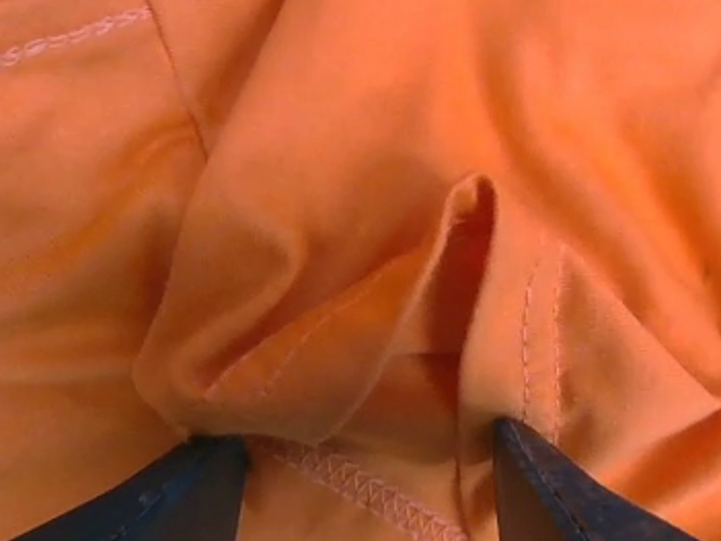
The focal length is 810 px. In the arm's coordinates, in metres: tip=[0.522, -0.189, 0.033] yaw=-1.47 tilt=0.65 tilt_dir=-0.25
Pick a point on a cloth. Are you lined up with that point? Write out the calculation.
Cloth: at (354, 153)
Spot straight below the gripper: (365, 435)
Gap right in the picture ≈ -0.001 m
Gap up in the picture ≈ 0.051 m
Picture right, in the arm's axes = (cos(yaw), sin(yaw)) = (cos(-1.47), sin(-1.47)) = (0.101, -0.995)
Picture up, in the arm's axes = (-sin(yaw), cos(yaw)) = (0.995, 0.101)
Move = gap right * picture right + gap up * picture up = -0.001 * (0.101, -0.995) + 0.051 * (0.995, 0.101) = (0.051, 0.006) m
New position = tip + move = (0.522, -0.189) + (0.051, 0.006) = (0.573, -0.183) m
Distance to move = sqrt(0.051^2 + 0.006^2) = 0.051 m
Lined up (within 0.02 m)? 0.051 >= 0.02, so no
